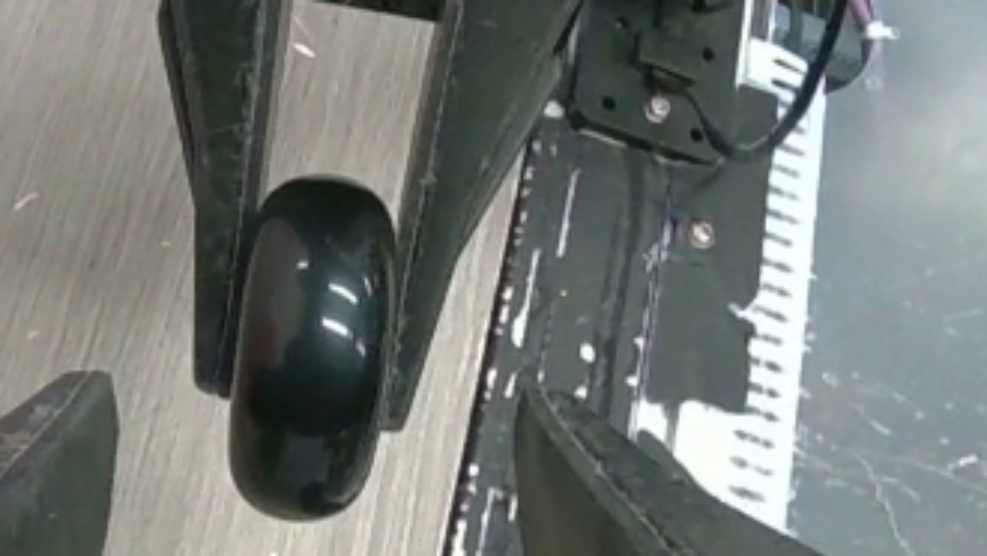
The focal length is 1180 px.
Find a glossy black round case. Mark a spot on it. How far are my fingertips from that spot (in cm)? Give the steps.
Where the fingertips would meet: at (309, 401), depth ≈ 14.9 cm
Glossy black round case: at (312, 339), depth ≈ 15.8 cm
Forward = object depth − fingertip depth = 15.8 − 14.9 = 0.9 cm
Right of the fingertips ≈ 0.0 cm
Down from the fingertips ≈ -0.7 cm
Distance = √(forward² + right² + down²) = √(0.9² + 0.0² + (-0.7)²) = 1.1 cm
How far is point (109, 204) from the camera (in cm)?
42.0
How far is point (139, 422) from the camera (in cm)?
39.8
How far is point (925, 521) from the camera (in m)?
0.460
